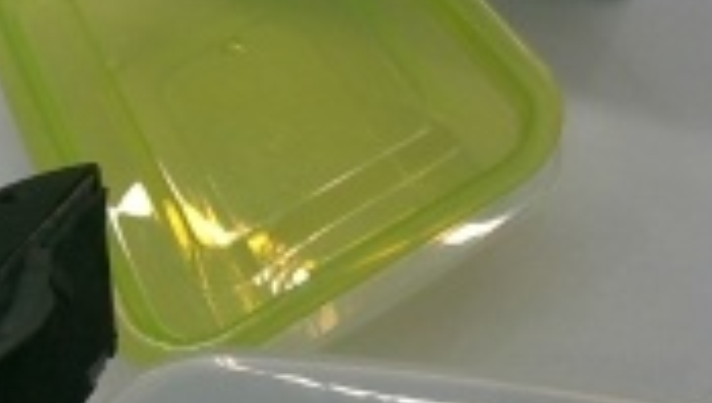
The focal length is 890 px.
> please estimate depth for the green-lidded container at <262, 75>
Roughly 21.6 centimetres.
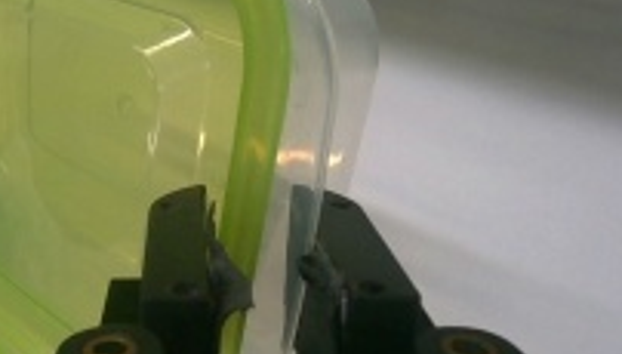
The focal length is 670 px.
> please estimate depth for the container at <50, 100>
Roughly 15.7 centimetres.
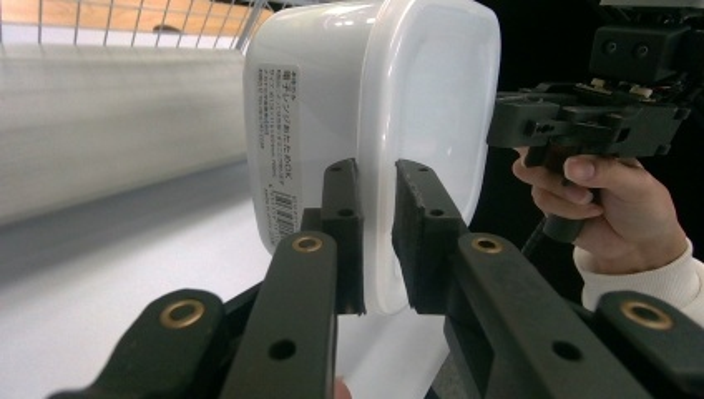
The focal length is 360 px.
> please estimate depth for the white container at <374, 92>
Roughly 11.9 centimetres.
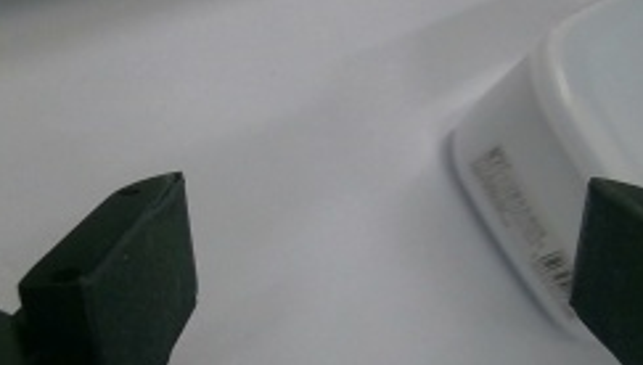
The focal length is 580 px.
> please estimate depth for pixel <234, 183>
Roughly 18.9 centimetres.
